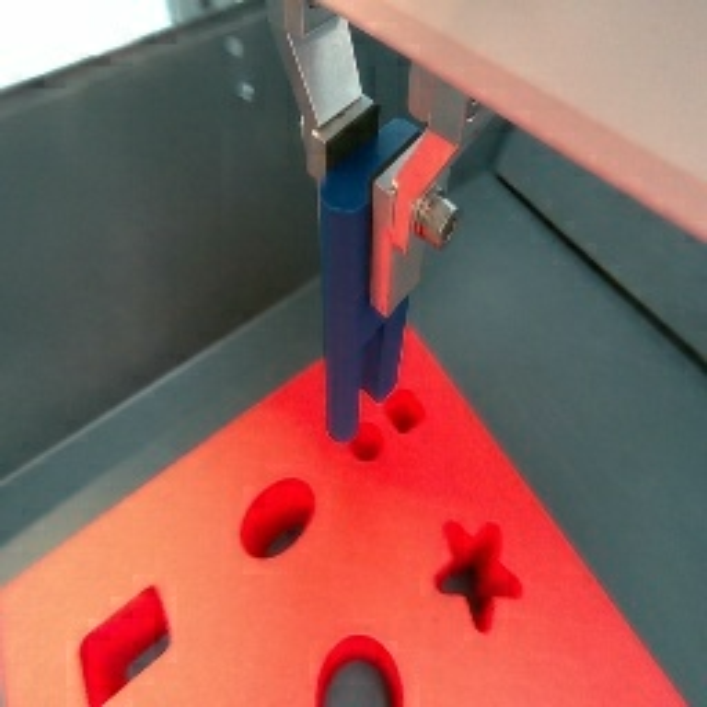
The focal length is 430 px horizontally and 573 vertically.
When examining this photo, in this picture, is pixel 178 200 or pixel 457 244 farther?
pixel 457 244

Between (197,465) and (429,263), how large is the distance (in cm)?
22.0

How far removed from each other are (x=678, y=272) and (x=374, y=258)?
287mm

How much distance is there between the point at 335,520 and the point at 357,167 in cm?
12.8

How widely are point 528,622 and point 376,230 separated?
0.14 m

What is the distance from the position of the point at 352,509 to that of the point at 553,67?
0.17 meters

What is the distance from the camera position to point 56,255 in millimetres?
242

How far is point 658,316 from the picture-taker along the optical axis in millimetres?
314

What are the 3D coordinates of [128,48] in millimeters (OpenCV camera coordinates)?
(-115, -122, 227)

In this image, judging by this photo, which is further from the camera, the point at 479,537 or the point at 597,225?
the point at 597,225

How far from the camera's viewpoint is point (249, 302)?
0.32 meters

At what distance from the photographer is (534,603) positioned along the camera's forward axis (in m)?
0.19

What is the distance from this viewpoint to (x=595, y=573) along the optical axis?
241 mm

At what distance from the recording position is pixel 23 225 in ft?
0.75

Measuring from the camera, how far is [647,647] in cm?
22.4

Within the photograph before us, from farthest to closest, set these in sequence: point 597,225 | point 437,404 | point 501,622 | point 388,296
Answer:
point 597,225
point 437,404
point 501,622
point 388,296

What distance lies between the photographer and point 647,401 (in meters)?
0.29

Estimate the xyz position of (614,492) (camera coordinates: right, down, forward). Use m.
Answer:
(0.165, 0.064, 0.262)

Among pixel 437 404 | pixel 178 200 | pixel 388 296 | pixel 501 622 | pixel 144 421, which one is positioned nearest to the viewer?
pixel 388 296

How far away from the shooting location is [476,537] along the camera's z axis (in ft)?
0.67

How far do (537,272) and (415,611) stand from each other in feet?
0.80

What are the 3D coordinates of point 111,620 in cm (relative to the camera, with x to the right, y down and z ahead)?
(-10.3, 8.8, 18.8)

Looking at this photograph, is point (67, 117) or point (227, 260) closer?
point (67, 117)
